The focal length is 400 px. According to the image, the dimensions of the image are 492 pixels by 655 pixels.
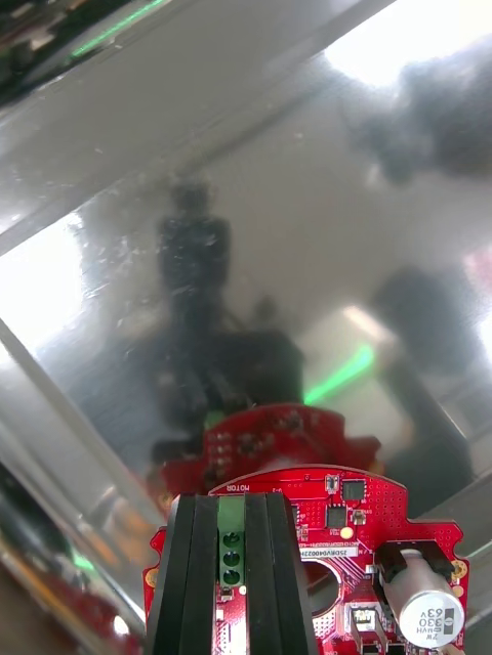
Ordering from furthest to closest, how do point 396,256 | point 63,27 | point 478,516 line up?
point 478,516 → point 396,256 → point 63,27

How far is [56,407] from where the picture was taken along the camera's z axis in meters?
0.119

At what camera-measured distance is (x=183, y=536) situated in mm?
90

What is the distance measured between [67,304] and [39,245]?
1.8cm

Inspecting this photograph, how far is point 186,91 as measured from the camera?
106 millimetres

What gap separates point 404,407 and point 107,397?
9.4 cm

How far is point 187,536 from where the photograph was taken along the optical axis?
9.0cm

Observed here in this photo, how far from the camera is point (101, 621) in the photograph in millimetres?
134

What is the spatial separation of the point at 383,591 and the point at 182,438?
0.072 meters

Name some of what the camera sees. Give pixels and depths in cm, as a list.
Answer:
- round red circuit board (354, 527): 11.7 cm

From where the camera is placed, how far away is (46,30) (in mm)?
99

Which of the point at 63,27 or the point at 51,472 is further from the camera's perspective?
the point at 51,472

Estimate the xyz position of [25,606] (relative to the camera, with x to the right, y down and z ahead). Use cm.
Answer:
(-6.9, 9.4, 13.0)

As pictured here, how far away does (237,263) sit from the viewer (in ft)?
0.381

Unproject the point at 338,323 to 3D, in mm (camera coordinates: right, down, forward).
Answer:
(31, 2, 123)

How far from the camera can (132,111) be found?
0.106 meters

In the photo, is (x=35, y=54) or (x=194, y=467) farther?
(x=194, y=467)
